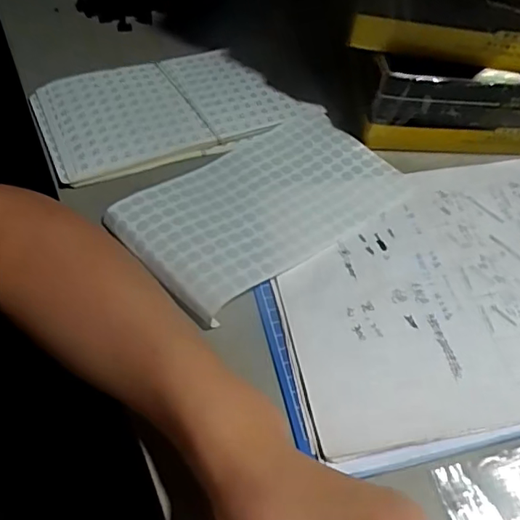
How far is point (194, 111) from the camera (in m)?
0.47
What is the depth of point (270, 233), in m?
0.39
